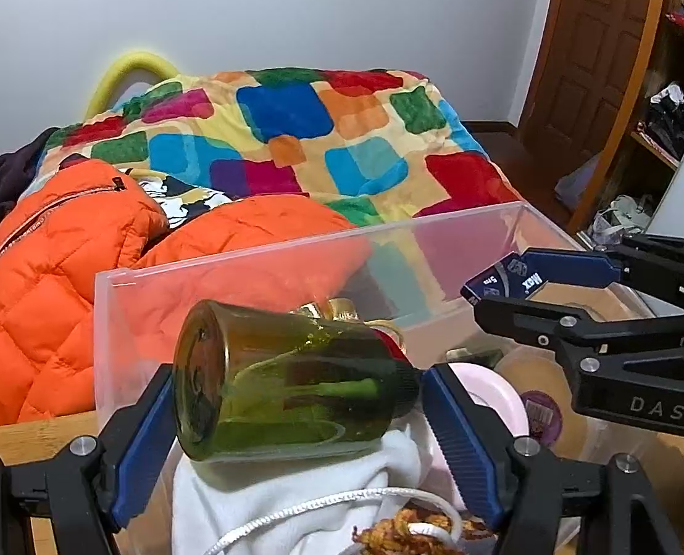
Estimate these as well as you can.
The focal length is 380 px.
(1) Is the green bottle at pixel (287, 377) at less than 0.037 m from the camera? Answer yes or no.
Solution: no
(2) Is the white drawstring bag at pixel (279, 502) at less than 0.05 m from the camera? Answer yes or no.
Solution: no
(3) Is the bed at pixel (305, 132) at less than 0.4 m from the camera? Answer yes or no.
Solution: no
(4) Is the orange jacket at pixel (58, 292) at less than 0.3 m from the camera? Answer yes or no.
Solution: yes
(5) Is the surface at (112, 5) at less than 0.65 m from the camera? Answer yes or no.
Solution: no
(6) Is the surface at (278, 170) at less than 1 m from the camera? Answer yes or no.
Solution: yes
